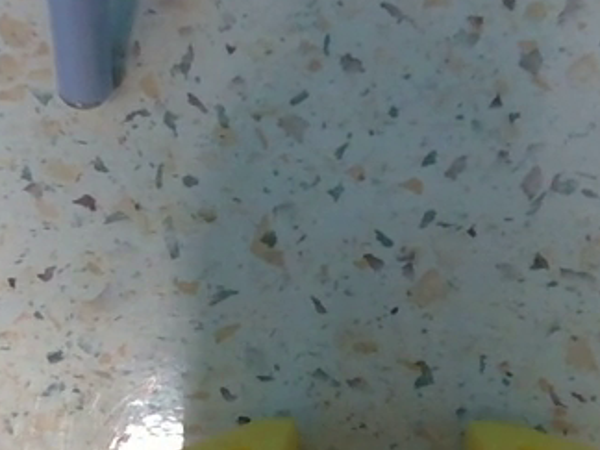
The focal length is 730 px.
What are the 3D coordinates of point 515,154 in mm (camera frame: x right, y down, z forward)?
(25, -8, 83)

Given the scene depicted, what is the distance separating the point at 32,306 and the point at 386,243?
0.152 feet

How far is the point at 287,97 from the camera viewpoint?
0.09m

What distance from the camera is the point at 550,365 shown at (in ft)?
0.29

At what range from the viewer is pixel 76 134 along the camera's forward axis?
0.09 metres

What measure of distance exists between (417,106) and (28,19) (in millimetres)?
47

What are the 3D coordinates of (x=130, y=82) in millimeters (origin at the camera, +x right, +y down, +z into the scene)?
(-20, -17, 88)

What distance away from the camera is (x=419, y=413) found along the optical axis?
0.09m

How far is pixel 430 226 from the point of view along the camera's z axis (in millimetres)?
86

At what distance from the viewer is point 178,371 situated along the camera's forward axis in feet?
0.31

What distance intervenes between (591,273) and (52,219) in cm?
6.7

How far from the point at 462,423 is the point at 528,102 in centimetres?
4.1

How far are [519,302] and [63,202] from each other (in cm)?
5.7

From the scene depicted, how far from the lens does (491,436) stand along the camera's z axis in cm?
8.3

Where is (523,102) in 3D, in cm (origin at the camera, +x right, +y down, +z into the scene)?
(2.6, -1.4, 8.1)

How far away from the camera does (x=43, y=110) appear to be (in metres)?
0.09

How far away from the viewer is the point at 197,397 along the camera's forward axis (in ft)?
0.32

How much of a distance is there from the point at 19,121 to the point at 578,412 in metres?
0.08
